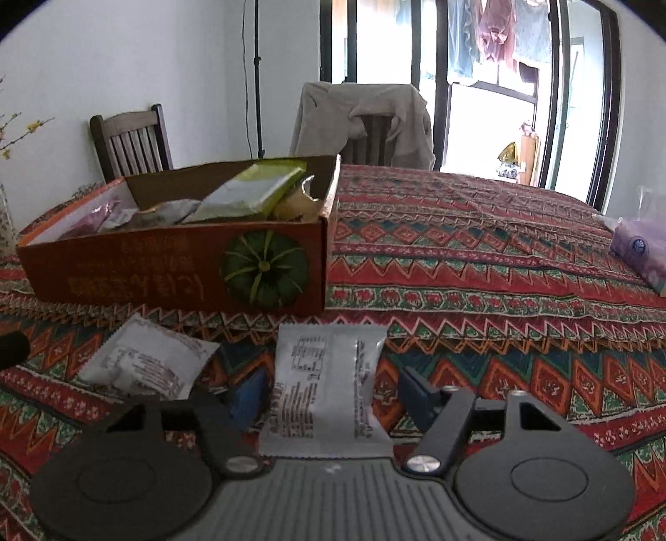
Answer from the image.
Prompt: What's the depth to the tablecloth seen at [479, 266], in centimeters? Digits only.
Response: 27.3

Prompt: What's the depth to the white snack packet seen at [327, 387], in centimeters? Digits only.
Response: 14.3

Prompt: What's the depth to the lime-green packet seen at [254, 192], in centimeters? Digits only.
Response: 20.6

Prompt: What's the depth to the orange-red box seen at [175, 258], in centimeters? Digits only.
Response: 18.7

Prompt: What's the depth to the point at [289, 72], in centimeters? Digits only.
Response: 146.1

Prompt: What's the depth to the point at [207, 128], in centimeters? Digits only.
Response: 141.2

